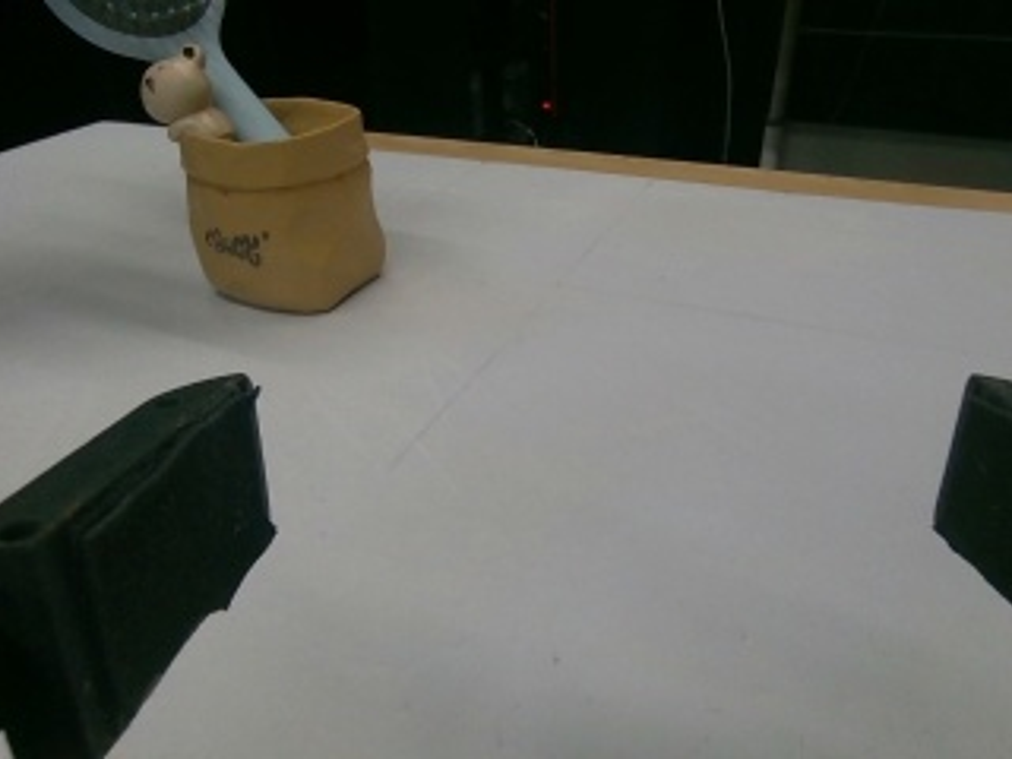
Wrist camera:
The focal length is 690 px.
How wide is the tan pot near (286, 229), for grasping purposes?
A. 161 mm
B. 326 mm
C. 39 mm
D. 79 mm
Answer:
D
